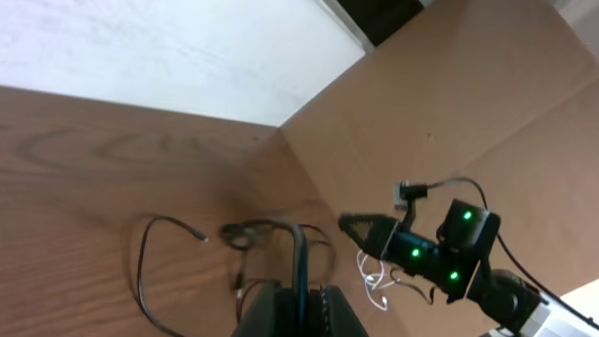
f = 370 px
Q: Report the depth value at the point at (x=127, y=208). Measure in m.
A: 0.52 meters
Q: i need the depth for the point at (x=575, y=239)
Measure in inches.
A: 35 inches
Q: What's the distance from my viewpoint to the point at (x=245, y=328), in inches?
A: 3 inches
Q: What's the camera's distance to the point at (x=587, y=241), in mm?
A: 869 millimeters
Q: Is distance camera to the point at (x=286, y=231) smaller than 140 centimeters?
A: Yep
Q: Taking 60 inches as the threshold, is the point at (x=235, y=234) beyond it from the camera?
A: Nope
